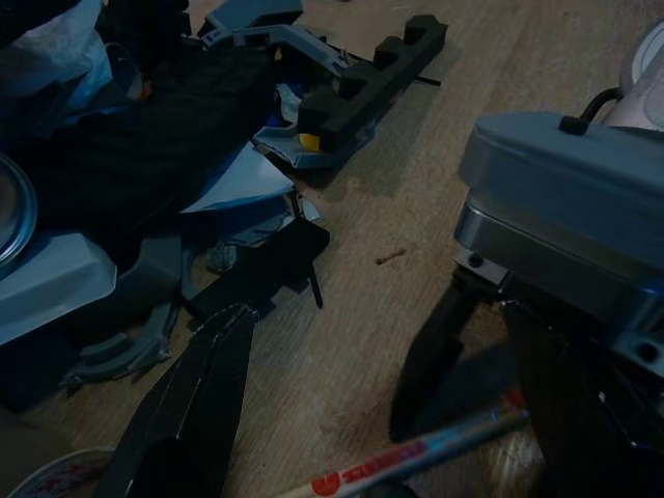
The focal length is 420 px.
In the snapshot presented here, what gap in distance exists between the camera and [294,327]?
8.91 inches

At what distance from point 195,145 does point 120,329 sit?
10.9 cm

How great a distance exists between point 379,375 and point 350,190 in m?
0.130

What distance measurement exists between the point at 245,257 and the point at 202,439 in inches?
7.07

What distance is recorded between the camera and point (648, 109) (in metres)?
0.159

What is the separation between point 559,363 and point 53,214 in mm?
216

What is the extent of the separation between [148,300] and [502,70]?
1.107 feet

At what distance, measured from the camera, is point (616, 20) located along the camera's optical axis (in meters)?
0.406

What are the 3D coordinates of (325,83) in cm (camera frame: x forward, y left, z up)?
(34.6, 1.2, 13.6)

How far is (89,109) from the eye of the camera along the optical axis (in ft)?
0.888

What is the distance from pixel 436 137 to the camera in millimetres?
315

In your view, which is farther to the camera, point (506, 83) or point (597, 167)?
point (506, 83)

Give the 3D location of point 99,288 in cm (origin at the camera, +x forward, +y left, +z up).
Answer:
(19.2, 11.1, -1.9)

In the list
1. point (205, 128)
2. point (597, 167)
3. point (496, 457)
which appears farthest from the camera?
point (205, 128)

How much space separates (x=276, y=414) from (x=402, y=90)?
0.275 meters

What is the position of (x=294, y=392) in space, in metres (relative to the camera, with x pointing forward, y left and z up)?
(0.205, 0.022, -0.071)

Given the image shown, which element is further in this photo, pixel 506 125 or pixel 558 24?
pixel 558 24

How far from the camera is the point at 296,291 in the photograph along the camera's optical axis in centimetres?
24.0

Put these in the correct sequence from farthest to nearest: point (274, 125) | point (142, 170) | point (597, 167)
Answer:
point (274, 125) → point (142, 170) → point (597, 167)

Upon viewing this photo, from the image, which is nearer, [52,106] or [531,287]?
[531,287]

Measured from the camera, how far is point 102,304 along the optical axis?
20.6 centimetres

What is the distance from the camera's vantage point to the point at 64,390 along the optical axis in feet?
0.691

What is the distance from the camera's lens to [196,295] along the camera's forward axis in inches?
8.92
